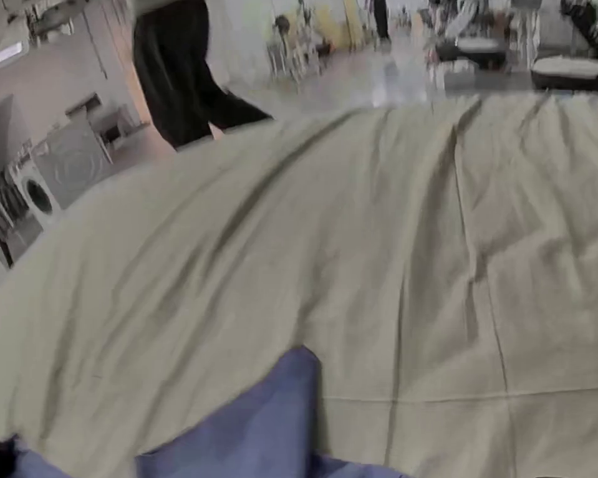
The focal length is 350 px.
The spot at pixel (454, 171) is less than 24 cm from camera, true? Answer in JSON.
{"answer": false}
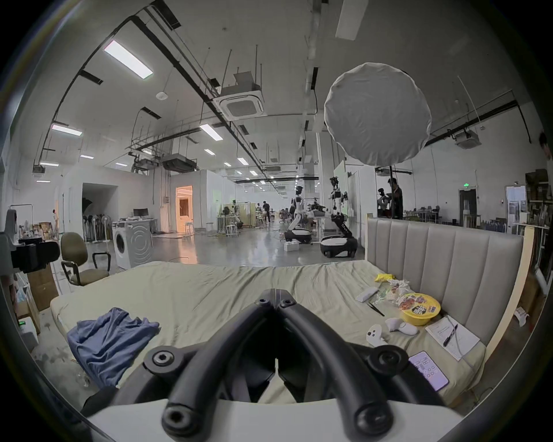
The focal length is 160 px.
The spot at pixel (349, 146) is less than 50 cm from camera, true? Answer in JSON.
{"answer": false}
